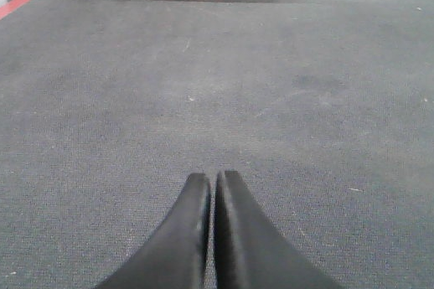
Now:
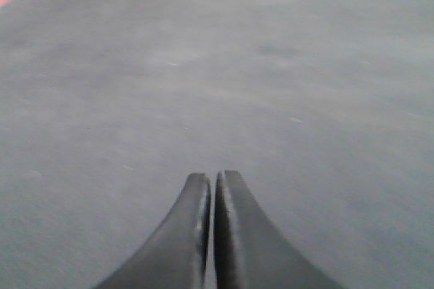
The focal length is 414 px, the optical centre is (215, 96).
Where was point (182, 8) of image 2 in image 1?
[201, 24]
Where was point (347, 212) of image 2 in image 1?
out of view
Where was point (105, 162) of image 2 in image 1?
[105, 256]
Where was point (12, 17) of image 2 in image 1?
[11, 33]
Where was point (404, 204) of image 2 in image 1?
out of view
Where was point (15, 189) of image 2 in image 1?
out of view
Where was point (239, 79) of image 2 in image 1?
[273, 123]
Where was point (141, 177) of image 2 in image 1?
hidden
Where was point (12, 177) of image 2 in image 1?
out of view
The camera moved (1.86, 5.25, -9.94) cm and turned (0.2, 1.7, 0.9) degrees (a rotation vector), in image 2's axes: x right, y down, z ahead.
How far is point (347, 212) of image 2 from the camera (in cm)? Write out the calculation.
Same point in image 1: out of view, so can't triangulate
Depth: about 34.0 cm
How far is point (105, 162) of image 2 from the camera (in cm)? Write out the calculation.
Same point in image 1: (105, 256)
Lens distortion: small
Without the rotation = (105, 256) rotated by (-0.2, -1.7, -0.9) degrees = (94, 261)
Parallax in y = 261 - 162 = 99 px
Pixels from centre = 261 - 96 = 165 px
Depth = (focal length * move down - pixels from centre * move ahead) / parallax = (414 * 5.25 - 165 * (-9.94)) / 99 = (2173.5 - (-1640.1)) / 99 = 3813.6 / 99 = 38.5 cm
